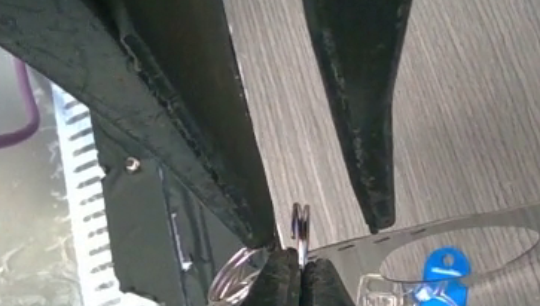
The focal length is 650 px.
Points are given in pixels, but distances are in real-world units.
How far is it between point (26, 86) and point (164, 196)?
13.5 cm

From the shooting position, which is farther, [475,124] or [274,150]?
[274,150]

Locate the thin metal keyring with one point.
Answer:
(299, 222)

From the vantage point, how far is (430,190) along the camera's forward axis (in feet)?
1.056

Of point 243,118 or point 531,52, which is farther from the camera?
point 531,52

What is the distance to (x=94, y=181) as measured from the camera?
402 millimetres

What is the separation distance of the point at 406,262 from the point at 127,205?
0.170m

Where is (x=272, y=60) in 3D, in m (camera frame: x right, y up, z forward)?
(0.003, 0.053, 0.377)

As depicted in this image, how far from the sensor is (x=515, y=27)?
0.325 meters

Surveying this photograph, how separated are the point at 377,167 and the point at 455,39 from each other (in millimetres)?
240

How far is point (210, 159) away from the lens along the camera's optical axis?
113 mm

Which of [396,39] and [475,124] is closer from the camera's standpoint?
[396,39]

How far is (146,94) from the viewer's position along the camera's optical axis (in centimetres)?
9.9

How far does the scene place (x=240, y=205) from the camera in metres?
0.124

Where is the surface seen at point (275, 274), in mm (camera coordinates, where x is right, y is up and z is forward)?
(1, -24, 128)

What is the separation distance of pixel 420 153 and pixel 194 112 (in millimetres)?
239

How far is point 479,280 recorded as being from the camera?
0.302 metres

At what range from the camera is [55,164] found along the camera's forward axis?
0.417 meters

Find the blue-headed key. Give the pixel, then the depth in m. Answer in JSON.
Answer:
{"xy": [432, 287], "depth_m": 0.308}
